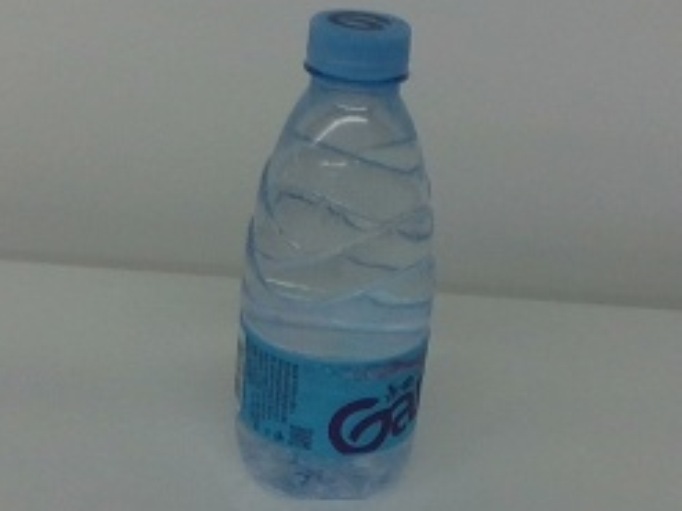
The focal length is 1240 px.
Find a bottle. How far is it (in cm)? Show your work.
Location: (338, 252)
Endpoints: (245, 251), (430, 259)
Size in the image = √((430 - 245)² + (259 - 251)²) = 185 px
Physical size ≈ 6.0 cm
Distance from the camera = focal length × physical size / size in the image = 1240 × 6.0 / 185 = 40.2 cm
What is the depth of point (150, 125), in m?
0.617
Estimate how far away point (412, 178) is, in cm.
39.3
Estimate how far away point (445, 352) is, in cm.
56.8
